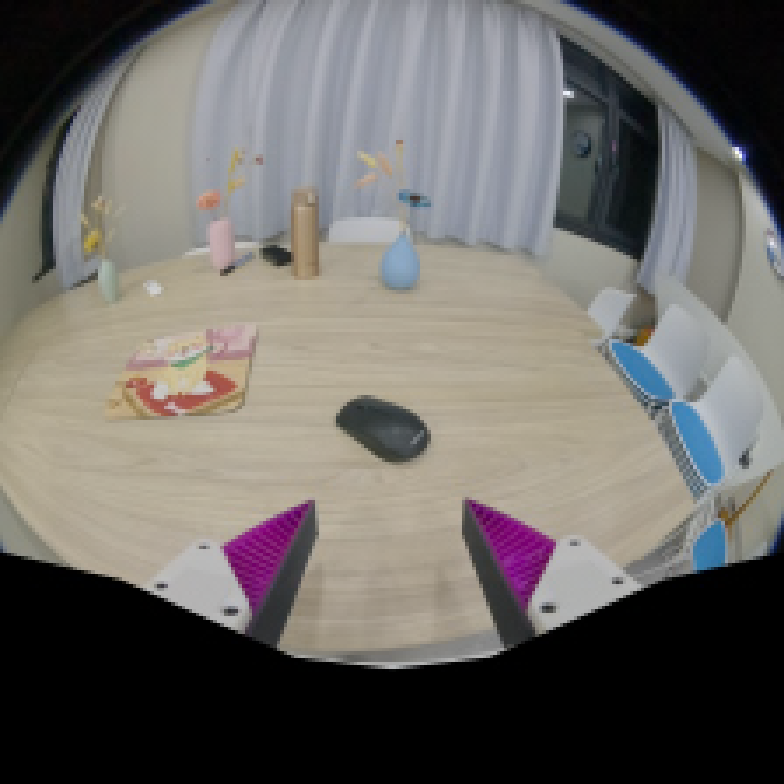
Operator: How wide does the hand have to open to take the black mouse (cm)? Roughly is fine.
Robot: 5
